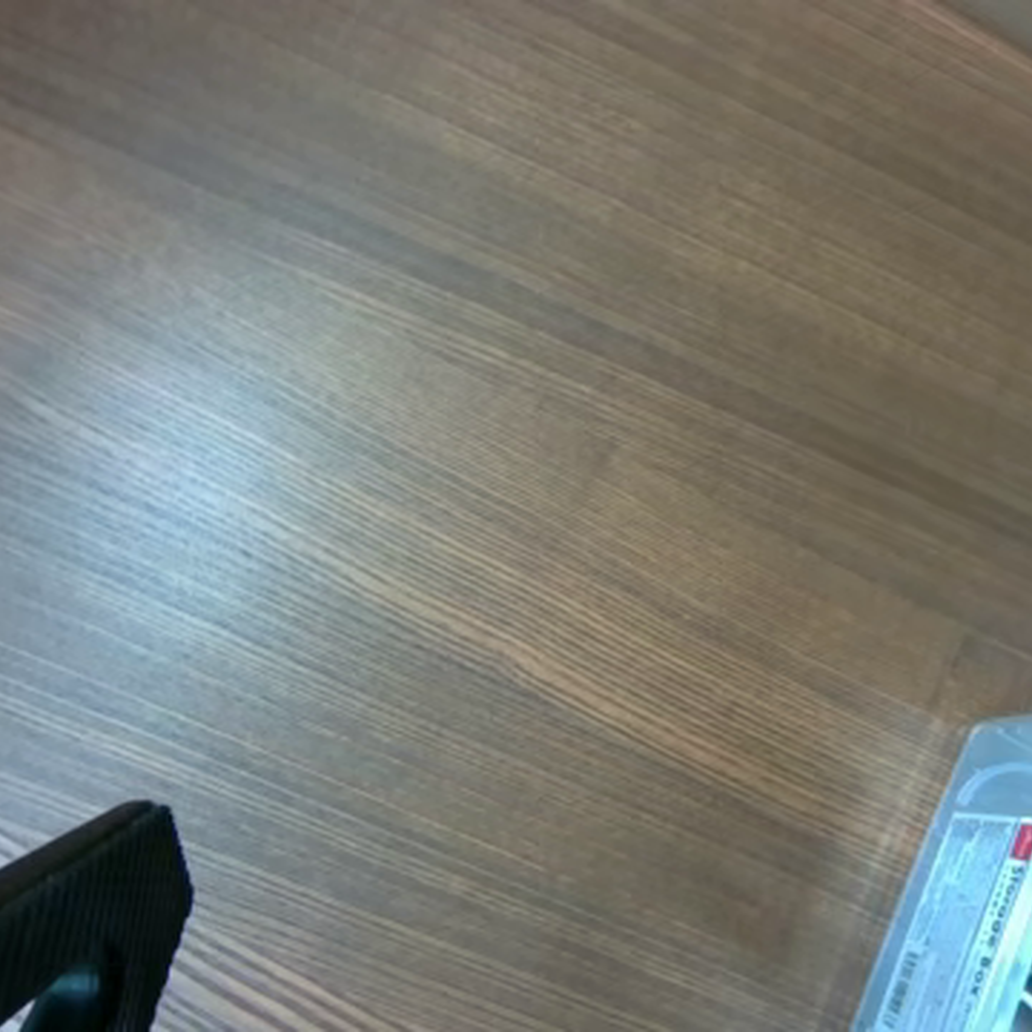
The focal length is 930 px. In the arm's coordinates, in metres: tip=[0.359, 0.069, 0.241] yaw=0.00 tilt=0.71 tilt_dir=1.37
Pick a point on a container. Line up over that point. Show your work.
Container: pixel (958, 950)
Where the gripper would land: (506, 770)
Error right in the picture ≈ 0.142 m
Error up in the picture ≈ -0.052 m
Picture right, in the arm's axes = (cos(yaw), sin(yaw)) = (cos(0.00), sin(0.00)) = (1.000, 0.000)
Picture up, in the arm's axes = (-sin(yaw), cos(yaw)) = (0.000, 1.000)
Move = error right × picture right + error up × picture up = 0.142 × (1.000, 0.000) + (-0.052) × (0.000, 1.000) = (0.142, -0.052) m
Target = tip + move = (0.359, 0.069) + (0.142, -0.052) = (0.501, 0.017) m
Length of the move = √(0.142² + (-0.052)²) = 0.151 m
Lined up before moving (within 0.02 m)? 0.151 ≥ 0.02, so no
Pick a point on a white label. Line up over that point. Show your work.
White label: pixel (978, 872)
Where the gripper would land: (506, 770)
Error right in the picture ≈ 0.154 m
Error up in the picture ≈ -0.030 m
Picture right, in the arm's axes = (cos(yaw), sin(yaw)) = (cos(0.00), sin(0.00)) = (1.000, 0.000)
Picture up, in the arm's axes = (-sin(yaw), cos(yaw)) = (0.000, 1.000)
Move = error right × picture right + error up × picture up = 0.154 × (1.000, 0.000) + (-0.030) × (0.000, 1.000) = (0.154, -0.030) m
Target = tip + move = (0.359, 0.069) + (0.154, -0.030) = (0.513, 0.039) m
Length of the move = √(0.154² + (-0.030)²) = 0.157 m
Lined up before moving (within 0.02 m)? 0.157 ≥ 0.02, so no
